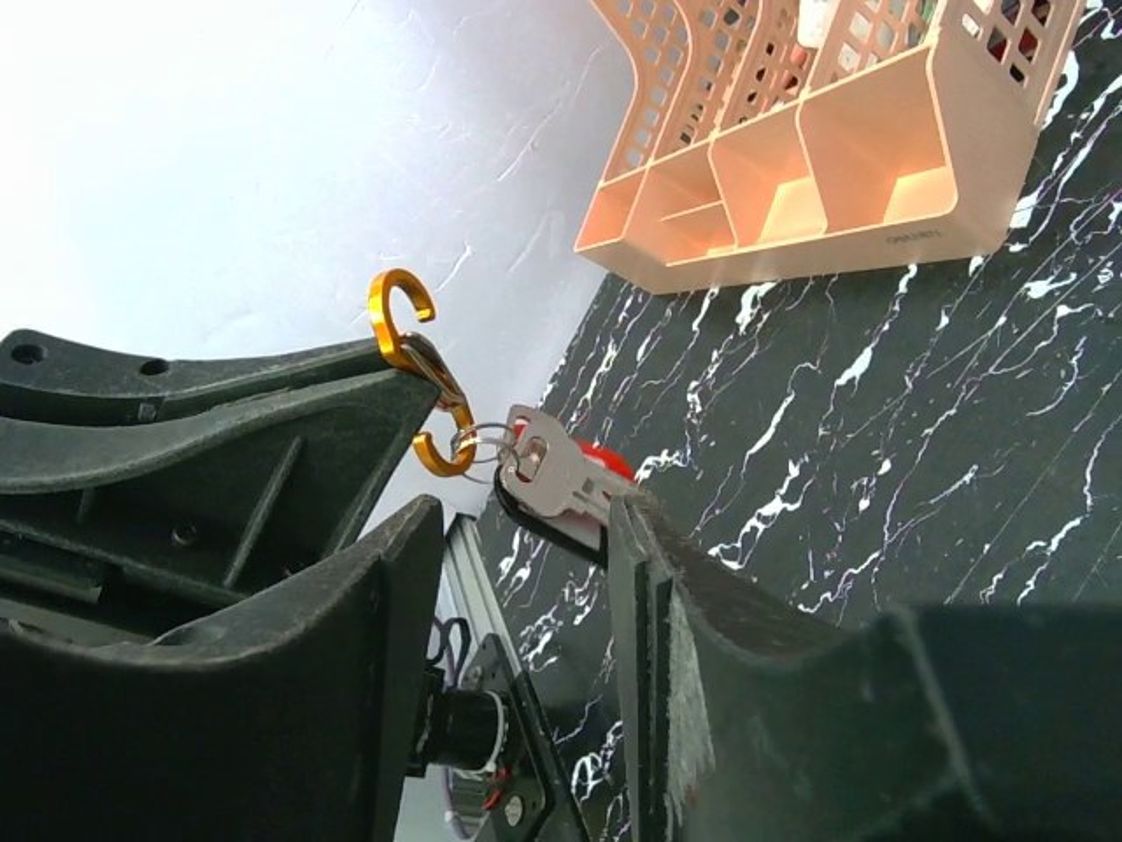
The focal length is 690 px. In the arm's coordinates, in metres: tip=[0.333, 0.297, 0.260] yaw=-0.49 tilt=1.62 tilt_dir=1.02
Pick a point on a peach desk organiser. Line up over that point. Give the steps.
Peach desk organiser: at (774, 158)
Spot straight below the gripper: (1082, 725)
Gap right in the image ≈ 0.019 m (measured parallel to the ground, though from here the point appears left of the landing spot)
Gap up in the image ≈ 0.348 m
Image right, in the arm's axes = (cos(yaw), sin(yaw)) = (cos(-0.49), sin(-0.49)) = (0.882, -0.471)
Image up, in the arm's axes = (-sin(yaw), cos(yaw)) = (0.471, 0.882)
Move = gap right * image right + gap up * image up = 0.019 * (0.882, -0.471) + 0.348 * (0.471, 0.882) = (0.181, 0.298) m
Target = tip + move = (0.333, 0.297) + (0.181, 0.298) = (0.514, 0.595) m
Length of the move = sqrt(0.181^2 + 0.298^2) = 0.349 m
Lined up already (within 0.02 m)? 0.349 >= 0.02, so no
